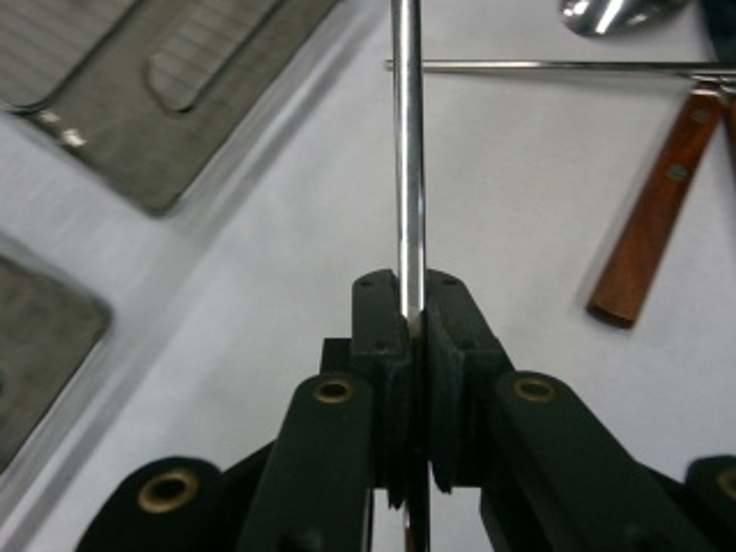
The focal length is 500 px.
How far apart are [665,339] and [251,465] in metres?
0.161

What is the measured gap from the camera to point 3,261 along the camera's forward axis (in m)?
0.147

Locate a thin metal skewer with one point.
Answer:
[408, 162]

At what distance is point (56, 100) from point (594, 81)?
19.9 centimetres

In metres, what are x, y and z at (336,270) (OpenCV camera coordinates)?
(-0.012, -0.002, 0.197)

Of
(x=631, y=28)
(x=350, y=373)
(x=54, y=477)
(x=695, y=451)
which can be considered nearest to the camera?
(x=350, y=373)

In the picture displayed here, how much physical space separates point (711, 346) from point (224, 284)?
0.590 ft

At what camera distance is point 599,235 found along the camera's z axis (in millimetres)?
188

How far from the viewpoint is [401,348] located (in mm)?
81

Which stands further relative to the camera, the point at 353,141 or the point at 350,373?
the point at 353,141

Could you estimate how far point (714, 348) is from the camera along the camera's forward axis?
0.171 m

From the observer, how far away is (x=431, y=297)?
0.097 metres

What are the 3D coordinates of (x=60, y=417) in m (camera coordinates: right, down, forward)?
(-0.119, 0.055, 0.191)

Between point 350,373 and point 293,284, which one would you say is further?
point 293,284

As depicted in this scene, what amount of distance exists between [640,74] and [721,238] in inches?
2.99

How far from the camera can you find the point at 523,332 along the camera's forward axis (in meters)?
0.181

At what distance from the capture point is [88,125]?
15.7 centimetres

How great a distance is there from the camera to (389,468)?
0.264ft
